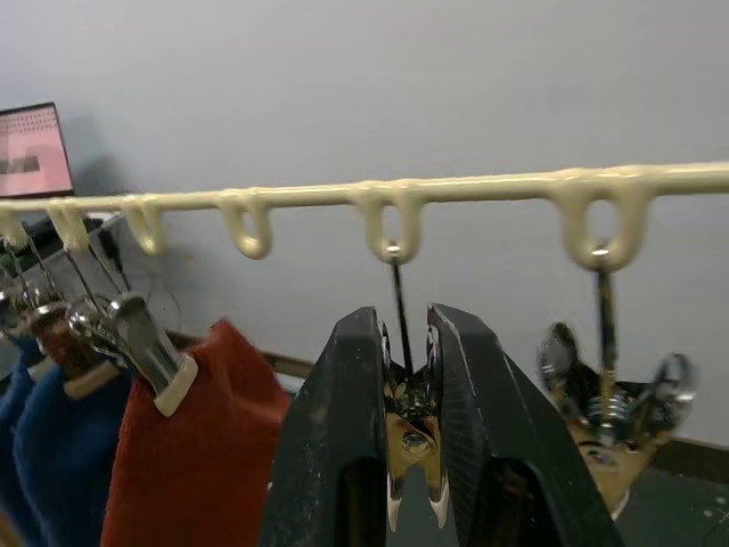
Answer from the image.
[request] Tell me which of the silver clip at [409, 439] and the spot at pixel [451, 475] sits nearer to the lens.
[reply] The spot at pixel [451, 475].
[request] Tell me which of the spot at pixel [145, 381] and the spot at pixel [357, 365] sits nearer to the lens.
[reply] The spot at pixel [357, 365].
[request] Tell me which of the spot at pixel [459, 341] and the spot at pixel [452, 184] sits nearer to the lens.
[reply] The spot at pixel [459, 341].
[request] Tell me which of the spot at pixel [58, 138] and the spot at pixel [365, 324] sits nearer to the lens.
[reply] The spot at pixel [365, 324].
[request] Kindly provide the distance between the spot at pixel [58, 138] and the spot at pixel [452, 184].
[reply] 1131 mm.
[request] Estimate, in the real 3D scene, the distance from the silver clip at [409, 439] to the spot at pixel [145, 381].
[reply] 88 mm.
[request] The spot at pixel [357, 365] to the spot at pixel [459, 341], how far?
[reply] 20 mm.
